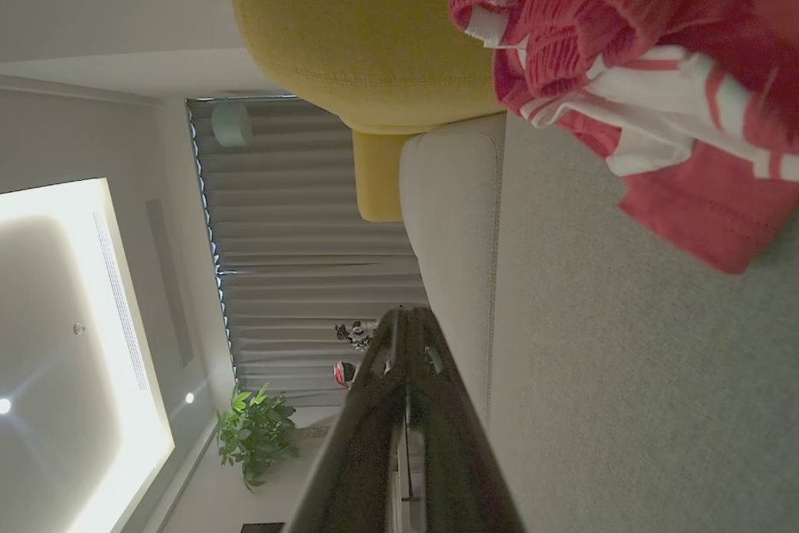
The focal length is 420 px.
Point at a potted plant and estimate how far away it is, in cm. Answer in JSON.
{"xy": [252, 431], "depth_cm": 355.3}
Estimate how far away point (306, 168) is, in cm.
372.6
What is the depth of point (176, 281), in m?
3.798
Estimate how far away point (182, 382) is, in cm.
384.2
